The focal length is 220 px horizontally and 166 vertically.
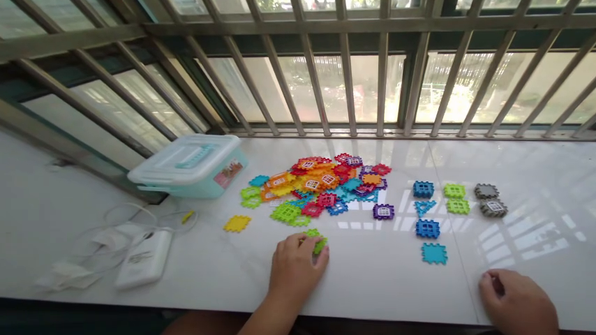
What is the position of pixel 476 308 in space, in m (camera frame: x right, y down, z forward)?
(0.307, 0.334, 0.296)

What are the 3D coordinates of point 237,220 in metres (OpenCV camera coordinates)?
(-0.140, 0.177, 0.610)

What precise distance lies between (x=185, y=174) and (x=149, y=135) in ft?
3.597

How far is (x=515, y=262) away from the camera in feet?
3.677

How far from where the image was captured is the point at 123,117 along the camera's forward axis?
4.690ft

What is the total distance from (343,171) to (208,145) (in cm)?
39.2

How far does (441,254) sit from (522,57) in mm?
9541

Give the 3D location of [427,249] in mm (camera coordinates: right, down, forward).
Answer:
(269, 233, 395)

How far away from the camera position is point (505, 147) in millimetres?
620

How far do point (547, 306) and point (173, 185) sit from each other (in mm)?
790

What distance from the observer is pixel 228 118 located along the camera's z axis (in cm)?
100.8

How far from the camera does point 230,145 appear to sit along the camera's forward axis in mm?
687

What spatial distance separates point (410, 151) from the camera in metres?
0.849

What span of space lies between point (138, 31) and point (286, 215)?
2.203ft

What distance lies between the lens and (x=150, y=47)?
0.720 metres

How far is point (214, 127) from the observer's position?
96.4cm

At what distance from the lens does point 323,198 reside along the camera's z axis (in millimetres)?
579

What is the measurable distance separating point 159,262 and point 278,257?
0.894ft
